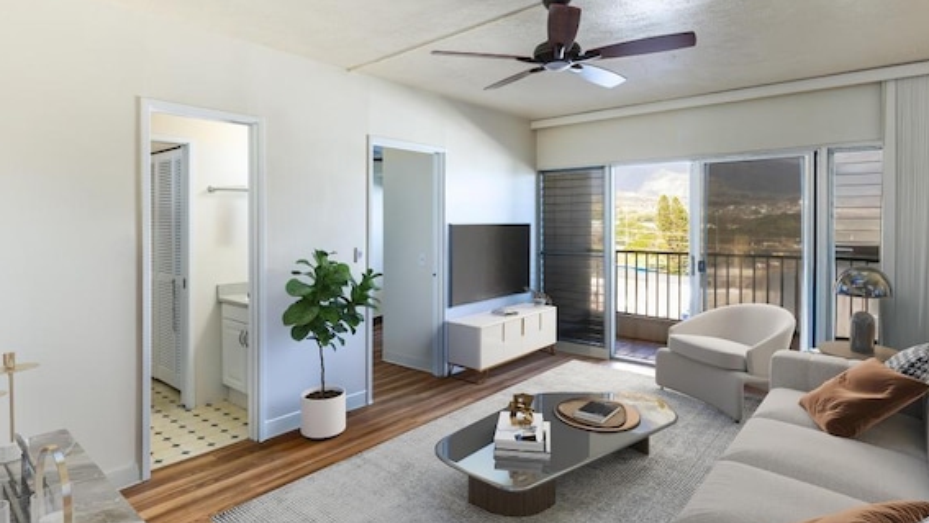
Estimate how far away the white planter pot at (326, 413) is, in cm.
346.1
